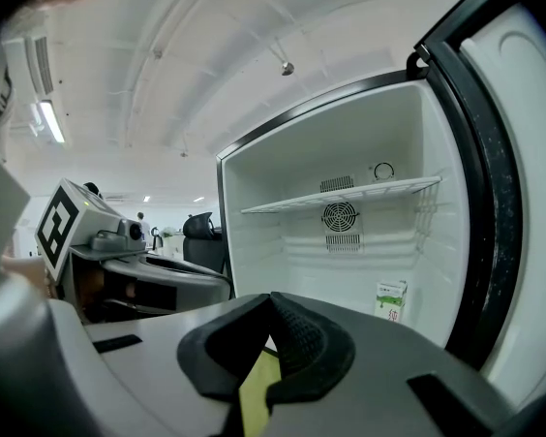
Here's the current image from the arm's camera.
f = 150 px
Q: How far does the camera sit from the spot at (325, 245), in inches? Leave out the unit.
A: 15.1
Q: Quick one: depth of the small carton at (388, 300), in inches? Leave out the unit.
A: 7.7
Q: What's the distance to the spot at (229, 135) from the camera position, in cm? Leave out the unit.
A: 325.5
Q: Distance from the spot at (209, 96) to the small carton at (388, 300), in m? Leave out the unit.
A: 3.313
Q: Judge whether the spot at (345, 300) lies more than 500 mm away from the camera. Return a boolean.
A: false
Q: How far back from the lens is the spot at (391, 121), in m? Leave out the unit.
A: 0.167
